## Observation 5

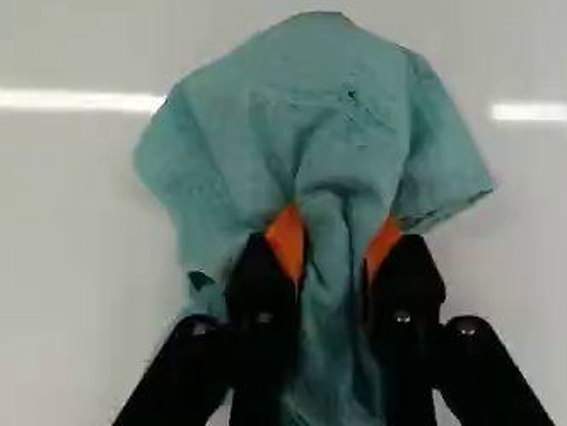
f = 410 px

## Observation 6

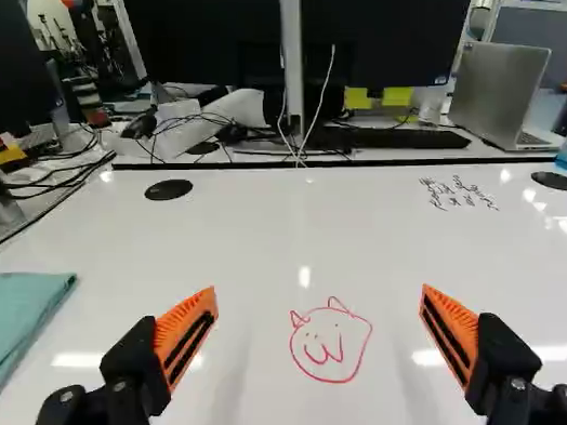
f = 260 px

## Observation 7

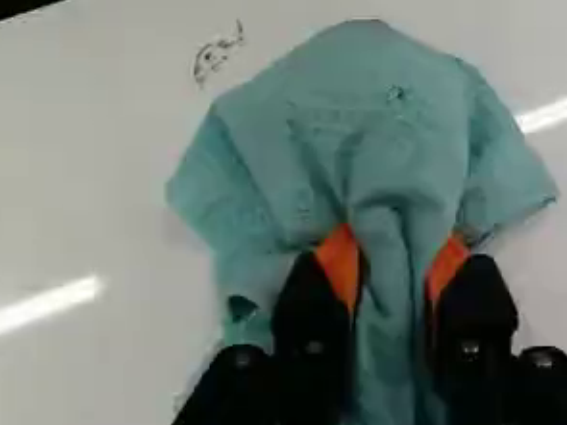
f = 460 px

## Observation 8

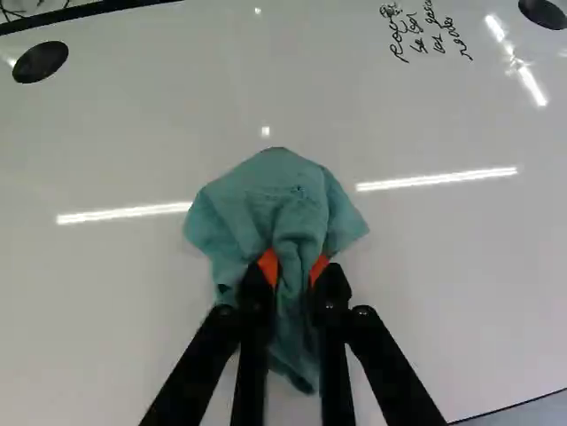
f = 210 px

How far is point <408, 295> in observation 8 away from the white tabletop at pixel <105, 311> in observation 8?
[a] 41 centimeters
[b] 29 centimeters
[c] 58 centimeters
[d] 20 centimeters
b
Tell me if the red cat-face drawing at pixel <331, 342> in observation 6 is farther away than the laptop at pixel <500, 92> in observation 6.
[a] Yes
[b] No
b
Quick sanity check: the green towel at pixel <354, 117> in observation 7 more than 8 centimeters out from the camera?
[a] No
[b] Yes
b
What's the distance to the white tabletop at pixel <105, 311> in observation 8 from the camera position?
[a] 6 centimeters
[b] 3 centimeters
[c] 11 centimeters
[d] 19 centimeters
d
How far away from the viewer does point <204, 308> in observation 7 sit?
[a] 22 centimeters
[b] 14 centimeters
a
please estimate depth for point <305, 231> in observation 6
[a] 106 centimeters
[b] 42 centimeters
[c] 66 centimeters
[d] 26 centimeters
b
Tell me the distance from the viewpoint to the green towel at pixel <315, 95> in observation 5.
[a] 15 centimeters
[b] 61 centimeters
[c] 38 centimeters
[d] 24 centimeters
a
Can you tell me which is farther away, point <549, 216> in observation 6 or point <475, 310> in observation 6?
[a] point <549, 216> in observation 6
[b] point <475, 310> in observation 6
a
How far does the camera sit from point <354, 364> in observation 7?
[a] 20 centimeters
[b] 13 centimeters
b
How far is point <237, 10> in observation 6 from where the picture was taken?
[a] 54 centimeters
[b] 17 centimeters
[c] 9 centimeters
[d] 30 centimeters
a
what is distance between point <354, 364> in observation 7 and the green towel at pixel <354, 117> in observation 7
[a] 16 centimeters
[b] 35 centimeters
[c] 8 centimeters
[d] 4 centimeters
c
